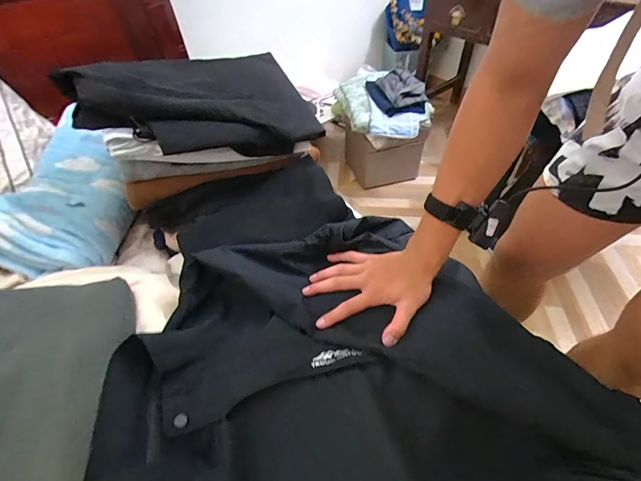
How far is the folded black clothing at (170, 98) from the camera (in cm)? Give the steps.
Endpoints: (73, 125), (314, 112)
Actual size ≈ 45.9 cm
Size in pixels = sqrt((314 - 73)^2 + (125 - 112)^2) = 241 px
Focal length ≈ 340 px
Distance = focal length * actual size / size in pixels = 340 * 45.9 / 241 = 64.8 cm
